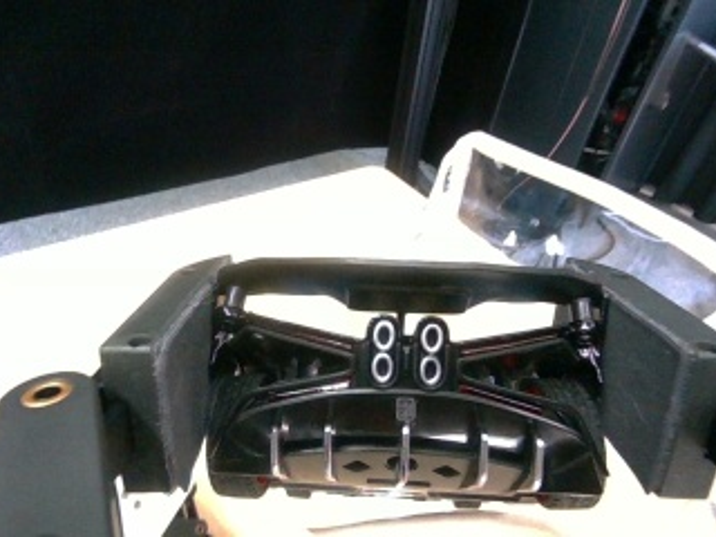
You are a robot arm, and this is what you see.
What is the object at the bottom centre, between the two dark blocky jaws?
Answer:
The rear of a black toy car
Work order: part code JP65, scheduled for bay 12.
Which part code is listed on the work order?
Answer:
The part code listed is JP65.
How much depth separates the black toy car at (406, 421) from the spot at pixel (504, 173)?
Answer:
Around 262 mm
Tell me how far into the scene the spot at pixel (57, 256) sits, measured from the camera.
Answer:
Around 488 mm
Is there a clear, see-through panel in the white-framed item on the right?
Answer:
Yes, it looks see-through
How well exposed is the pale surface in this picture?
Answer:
It's overexposed, almost pure white
